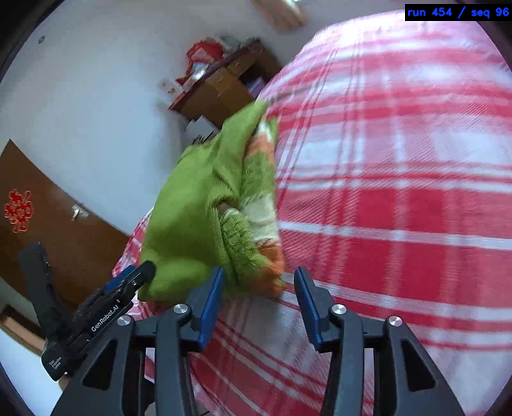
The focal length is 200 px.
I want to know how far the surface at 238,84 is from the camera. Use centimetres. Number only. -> 131.2
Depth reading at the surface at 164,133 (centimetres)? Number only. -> 149.5
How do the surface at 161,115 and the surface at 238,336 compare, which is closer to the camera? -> surface at 238,336
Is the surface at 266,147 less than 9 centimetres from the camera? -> No.
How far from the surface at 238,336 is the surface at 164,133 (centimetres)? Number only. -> 181.3
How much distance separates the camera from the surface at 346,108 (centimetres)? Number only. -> 15.8
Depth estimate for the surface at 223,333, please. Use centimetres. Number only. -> 13.5
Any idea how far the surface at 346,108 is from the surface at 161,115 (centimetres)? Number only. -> 180.9
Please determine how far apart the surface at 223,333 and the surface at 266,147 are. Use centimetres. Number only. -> 16.5
